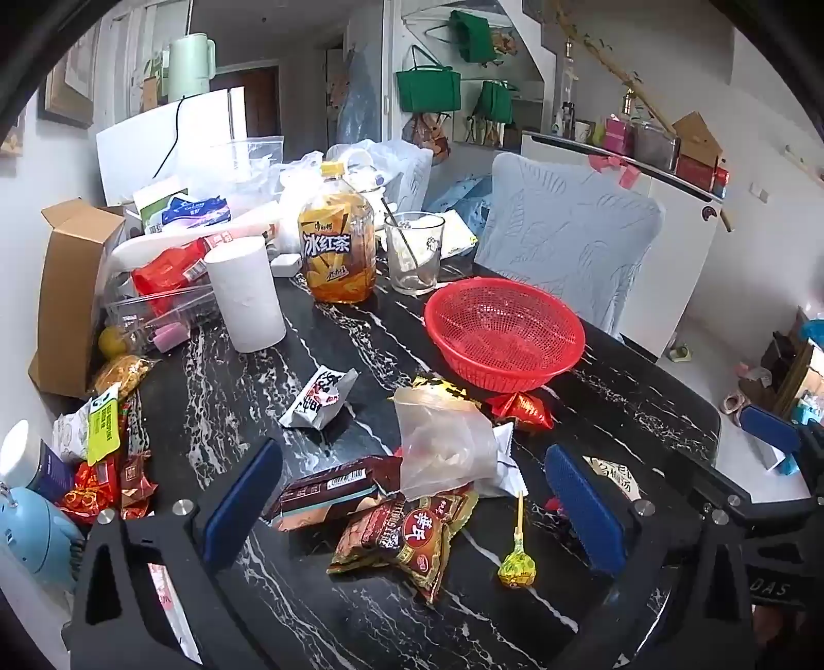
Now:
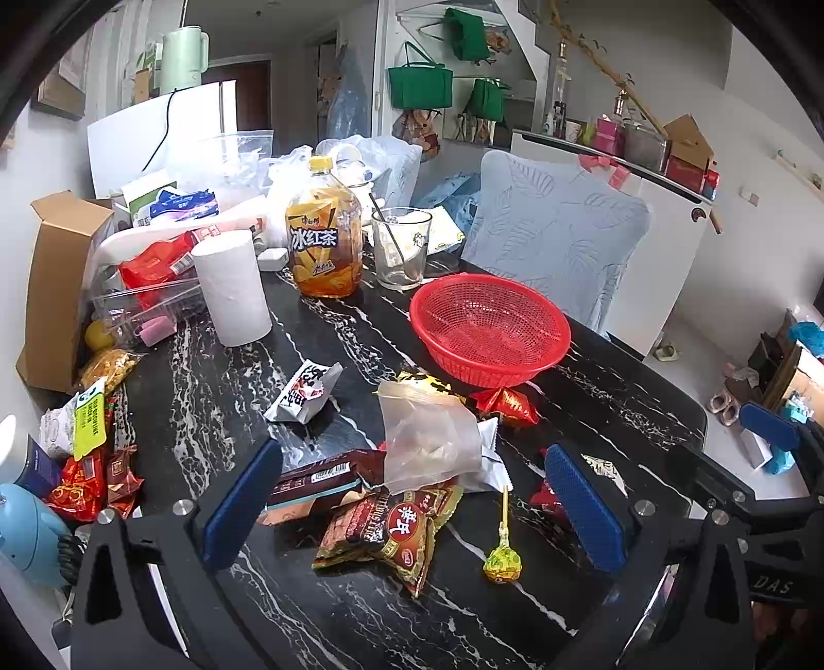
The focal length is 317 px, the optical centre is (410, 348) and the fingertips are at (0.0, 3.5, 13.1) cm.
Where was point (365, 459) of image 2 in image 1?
[381, 466]
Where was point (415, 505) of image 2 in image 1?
[431, 511]
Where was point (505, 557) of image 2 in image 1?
[520, 562]
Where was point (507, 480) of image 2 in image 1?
[522, 485]
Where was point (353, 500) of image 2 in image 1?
[368, 506]
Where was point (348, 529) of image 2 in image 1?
[364, 535]
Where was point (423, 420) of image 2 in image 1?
[439, 427]
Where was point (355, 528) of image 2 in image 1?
[370, 534]
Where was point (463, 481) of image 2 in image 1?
[478, 487]
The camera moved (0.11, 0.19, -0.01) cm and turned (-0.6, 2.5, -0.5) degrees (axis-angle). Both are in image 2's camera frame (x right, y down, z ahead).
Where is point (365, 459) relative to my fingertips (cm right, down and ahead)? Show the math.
Match in image 1: (381, 466)
Lens distortion: small
Without the rotation = (381, 466) rotated by (0.6, -2.5, 0.5) degrees = (366, 462)
Shift in y = 462 - 459 = 3 px, too small to triangulate
Estimated depth ≈ 20.0 cm
Right of the camera ≈ -3.0 cm
Down from the camera ≈ 7.4 cm
Offset = (right, down, depth) - fingertips = (-3.0, 7.4, 20.0) - (0.0, 3.5, 13.1) = (-3.0, 3.9, 6.9) cm
Would the fingertips close on that exact spot? no
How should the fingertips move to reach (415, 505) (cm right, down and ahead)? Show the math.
Match in image 1: (431, 511)
Lens distortion: too large to triangulate
Estimated depth ≈ 18.1 cm
Right of the camera ≈ 0.3 cm
Down from the camera ≈ 9.8 cm
Offset = (right, down, depth) - fingertips = (0.3, 9.8, 18.1) - (0.0, 3.5, 13.1) = (0.3, 6.3, 5.0) cm
Would the fingertips close on that exact spot? no
